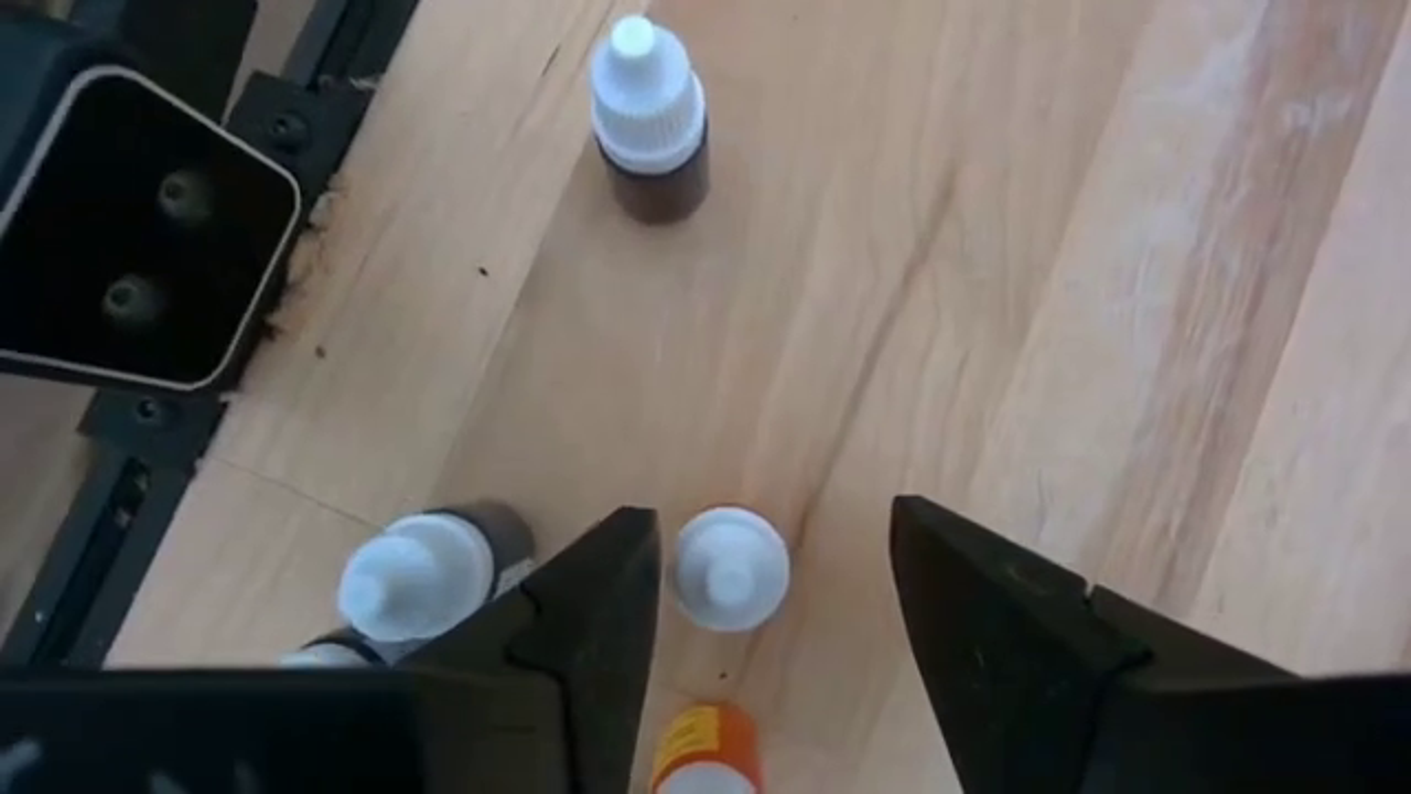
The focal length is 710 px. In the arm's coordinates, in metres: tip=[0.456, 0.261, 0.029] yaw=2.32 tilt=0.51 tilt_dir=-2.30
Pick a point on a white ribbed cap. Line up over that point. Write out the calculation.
White ribbed cap: at (733, 552)
Where the gripper would land: (777, 523)
Error right in the picture ≈ -0.007 m
Error up in the picture ≈ -0.003 m
Picture right, in the arm's axes = (cos(yaw), sin(yaw)) = (cos(2.32), sin(2.32)) = (-0.681, 0.732)
Picture up, in the arm's axes = (-sin(yaw), cos(yaw)) = (-0.732, -0.681)
Move = error right · picture right + error up · picture up = -0.007 · (-0.681, 0.732) + (-0.003) · (-0.732, -0.681) = (0.007, -0.003) m
Target = tip + move = (0.456, 0.261) + (0.007, -0.003) = (0.463, 0.258) m
Distance to move = √(0.007² + (-0.003)²) = 0.008 m
Lined up before the move (within 0.02 m)? 0.008 < 0.02, so yes
